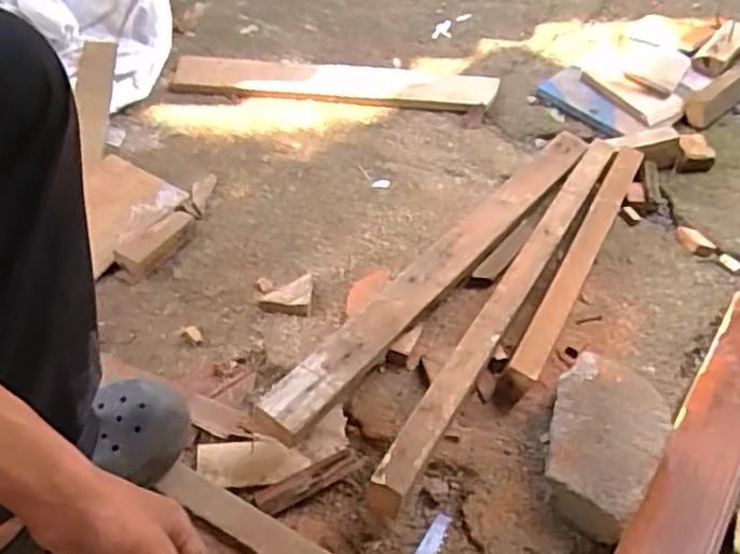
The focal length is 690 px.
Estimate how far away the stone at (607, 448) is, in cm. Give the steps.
Opposite edges: (636, 372), (566, 518)
Physical span ≈ 19.1 cm
Span in the image = sqrt((636 - 566)^2 + (518 - 372)^2) = 162 px
Depth = focal length * physical span / span in the image = 690 * 19.1 / 162 = 81.4 cm
